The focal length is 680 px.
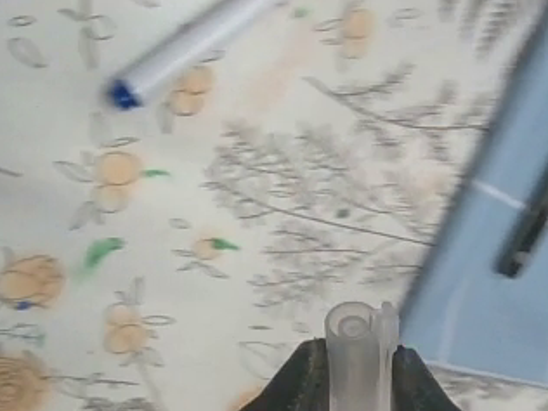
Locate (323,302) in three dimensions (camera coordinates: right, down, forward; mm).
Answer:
(20, 40, 276)

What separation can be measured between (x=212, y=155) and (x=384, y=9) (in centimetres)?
7.9

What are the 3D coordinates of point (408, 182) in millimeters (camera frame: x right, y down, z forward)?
(55, -9, 275)

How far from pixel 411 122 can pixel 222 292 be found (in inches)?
3.85

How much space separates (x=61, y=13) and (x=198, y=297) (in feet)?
0.34

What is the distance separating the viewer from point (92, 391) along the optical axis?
0.24 metres

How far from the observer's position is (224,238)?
245 millimetres

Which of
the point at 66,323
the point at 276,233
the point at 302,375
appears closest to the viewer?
the point at 302,375

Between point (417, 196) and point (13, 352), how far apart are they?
0.526ft

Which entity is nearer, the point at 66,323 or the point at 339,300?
the point at 66,323

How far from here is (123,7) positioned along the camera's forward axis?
8.13 inches

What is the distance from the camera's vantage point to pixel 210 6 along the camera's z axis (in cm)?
21.6

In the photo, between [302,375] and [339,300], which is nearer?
[302,375]

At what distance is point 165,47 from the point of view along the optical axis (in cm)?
21.2

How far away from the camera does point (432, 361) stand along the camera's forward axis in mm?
298

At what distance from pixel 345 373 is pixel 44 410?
13.9cm

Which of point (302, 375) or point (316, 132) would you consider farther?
point (316, 132)

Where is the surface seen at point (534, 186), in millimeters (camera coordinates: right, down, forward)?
(120, -9, 303)

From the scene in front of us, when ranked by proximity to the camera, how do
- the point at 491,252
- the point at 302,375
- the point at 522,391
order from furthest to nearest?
1. the point at 522,391
2. the point at 491,252
3. the point at 302,375

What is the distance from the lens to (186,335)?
251 millimetres

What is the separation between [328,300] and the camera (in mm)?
276

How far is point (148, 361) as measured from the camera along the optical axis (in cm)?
24.7

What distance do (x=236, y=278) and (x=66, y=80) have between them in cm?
8.9
